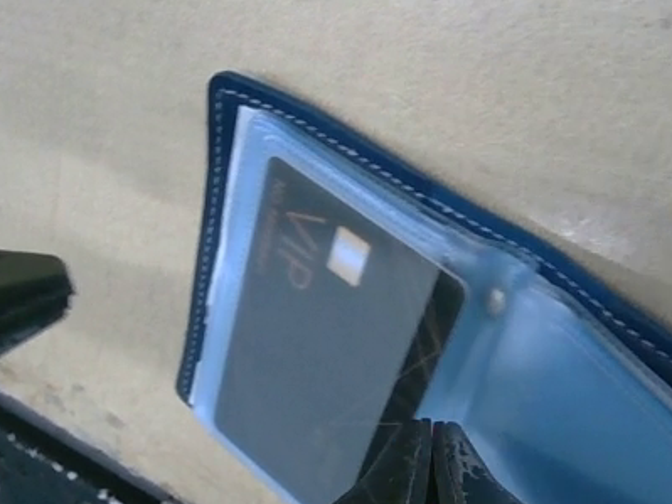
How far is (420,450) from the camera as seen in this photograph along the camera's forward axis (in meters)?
0.116

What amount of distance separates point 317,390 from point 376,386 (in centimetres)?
1.8

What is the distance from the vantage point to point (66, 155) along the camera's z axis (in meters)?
0.231

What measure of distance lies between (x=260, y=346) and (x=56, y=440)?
0.151m

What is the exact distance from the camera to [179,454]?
0.798ft

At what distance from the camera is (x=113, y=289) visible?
0.237m

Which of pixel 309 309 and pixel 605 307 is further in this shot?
pixel 309 309

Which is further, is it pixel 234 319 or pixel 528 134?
pixel 234 319

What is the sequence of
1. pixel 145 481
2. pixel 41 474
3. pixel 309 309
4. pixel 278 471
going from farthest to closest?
pixel 41 474 → pixel 145 481 → pixel 278 471 → pixel 309 309

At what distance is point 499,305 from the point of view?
144 millimetres

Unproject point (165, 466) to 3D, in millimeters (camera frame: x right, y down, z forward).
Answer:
(-56, 72, 251)

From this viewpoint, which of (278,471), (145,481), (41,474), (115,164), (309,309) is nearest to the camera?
(309,309)

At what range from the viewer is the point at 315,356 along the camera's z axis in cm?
17.4

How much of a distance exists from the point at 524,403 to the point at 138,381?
0.469 feet

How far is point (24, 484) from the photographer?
0.315 m

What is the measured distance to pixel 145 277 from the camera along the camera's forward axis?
0.225 m

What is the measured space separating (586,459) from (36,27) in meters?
0.186

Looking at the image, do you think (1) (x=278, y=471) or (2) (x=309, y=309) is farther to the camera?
(1) (x=278, y=471)

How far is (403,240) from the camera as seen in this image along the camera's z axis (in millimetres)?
151

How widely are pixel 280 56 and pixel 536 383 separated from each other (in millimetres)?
90

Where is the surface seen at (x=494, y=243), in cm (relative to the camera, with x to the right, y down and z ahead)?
(3.2, -0.2, 14.4)

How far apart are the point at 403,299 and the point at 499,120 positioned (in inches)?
1.65

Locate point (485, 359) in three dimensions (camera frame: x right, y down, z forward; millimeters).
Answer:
(31, 22, 148)
